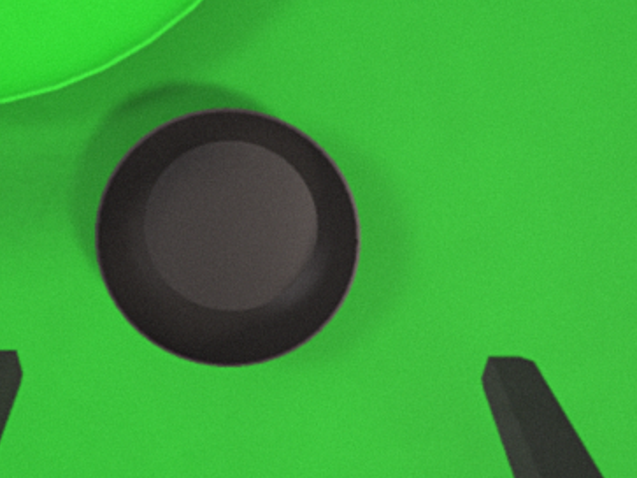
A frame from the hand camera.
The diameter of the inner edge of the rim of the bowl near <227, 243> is 8 cm.
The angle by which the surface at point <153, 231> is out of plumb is 88 degrees.
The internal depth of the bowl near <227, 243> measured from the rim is 2 cm.
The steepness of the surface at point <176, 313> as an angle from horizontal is 51 degrees.
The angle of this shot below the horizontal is 76 degrees.
